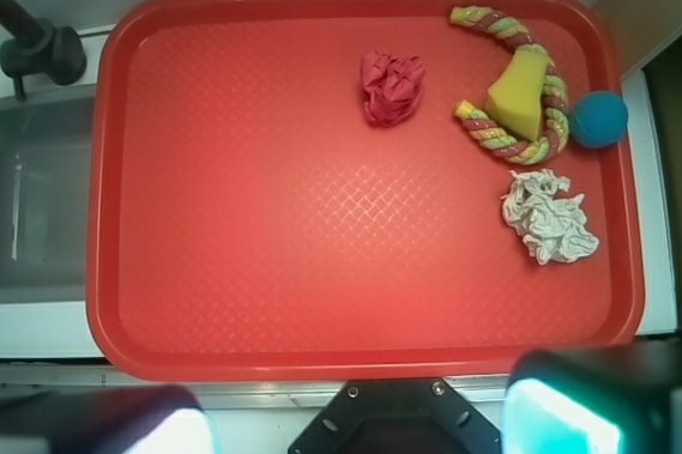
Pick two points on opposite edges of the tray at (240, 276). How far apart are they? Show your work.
Actual size: about 41.2 cm
Edges: (90, 188), (632, 176)
Size in pixels = sqrt((632 - 90)^2 + (188 - 176)^2) = 542 px
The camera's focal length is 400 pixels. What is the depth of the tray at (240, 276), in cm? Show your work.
Depth = focal length * actual size / size in pixels = 400 * 41.2 / 542 = 30.4 cm
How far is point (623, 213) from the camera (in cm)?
28.9
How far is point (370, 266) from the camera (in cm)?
29.8
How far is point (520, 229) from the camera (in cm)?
29.7
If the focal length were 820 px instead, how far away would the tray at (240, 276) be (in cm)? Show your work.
Depth = focal length * actual size / size in pixels = 820 * 41.2 / 542 = 62.3 cm
